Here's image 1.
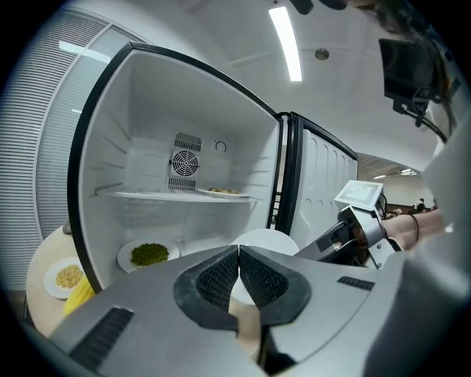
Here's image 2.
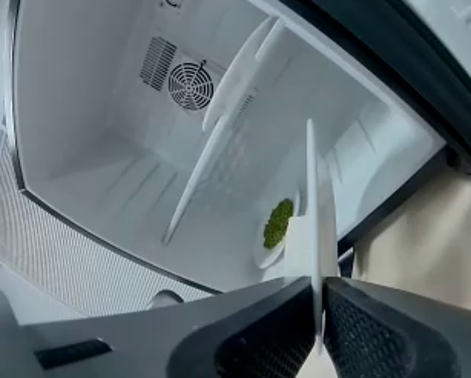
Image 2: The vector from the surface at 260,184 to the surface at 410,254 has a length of 33.3 cm.
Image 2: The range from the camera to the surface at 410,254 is 19.0 cm.
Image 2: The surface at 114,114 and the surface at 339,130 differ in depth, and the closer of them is the surface at 339,130.
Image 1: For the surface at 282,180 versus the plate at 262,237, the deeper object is the surface at 282,180.
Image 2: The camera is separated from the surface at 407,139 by 18.6 cm.
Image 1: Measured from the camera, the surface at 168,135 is 29.7 cm away.
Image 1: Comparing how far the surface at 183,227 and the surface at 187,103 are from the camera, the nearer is the surface at 187,103.
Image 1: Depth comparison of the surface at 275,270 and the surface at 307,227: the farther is the surface at 307,227.
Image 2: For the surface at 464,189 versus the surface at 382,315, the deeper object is the surface at 464,189.
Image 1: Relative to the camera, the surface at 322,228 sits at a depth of 31.8 cm.
